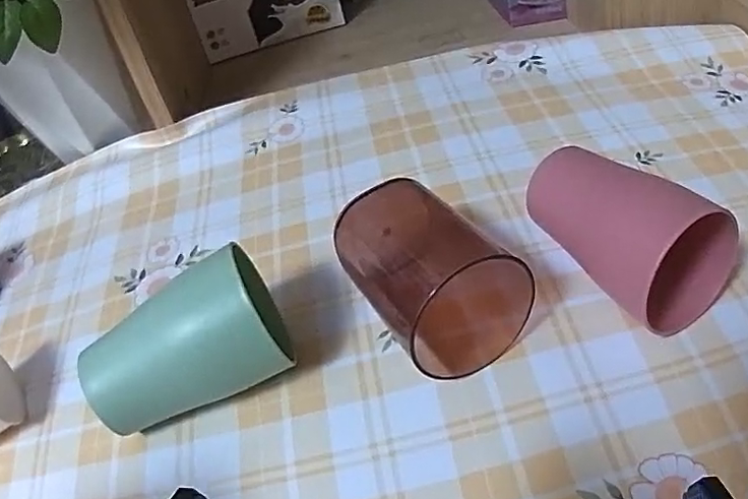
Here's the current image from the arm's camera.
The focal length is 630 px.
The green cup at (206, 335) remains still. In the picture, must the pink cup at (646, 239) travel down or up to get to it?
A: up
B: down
B
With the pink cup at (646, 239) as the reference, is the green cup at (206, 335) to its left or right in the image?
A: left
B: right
A
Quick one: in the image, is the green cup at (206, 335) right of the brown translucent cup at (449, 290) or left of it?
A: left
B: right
A
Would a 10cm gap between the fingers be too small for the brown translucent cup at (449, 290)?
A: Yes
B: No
B
